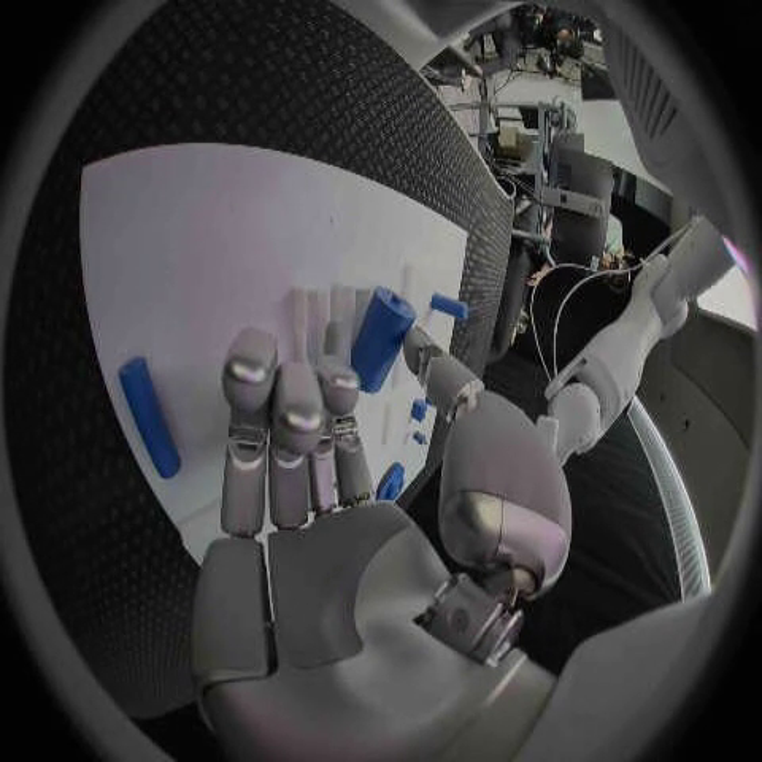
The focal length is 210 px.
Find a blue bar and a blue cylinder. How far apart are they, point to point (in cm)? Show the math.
Blue bar: at (440, 302), depth: about 22.7 cm
Blue cylinder: at (384, 326), depth: about 14.4 cm
Gap in the image plane: about 7.8 cm
Depth gap = 22.7 - 14.4 = 8.3 cm
Total distance = sqrt(gap in the image plane^2 + depth gap^2) = sqrt(7.8^2 + 8.3^2) = 11.4 cm
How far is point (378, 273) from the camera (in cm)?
16.7
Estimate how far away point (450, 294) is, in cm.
27.9
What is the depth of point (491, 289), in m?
0.469
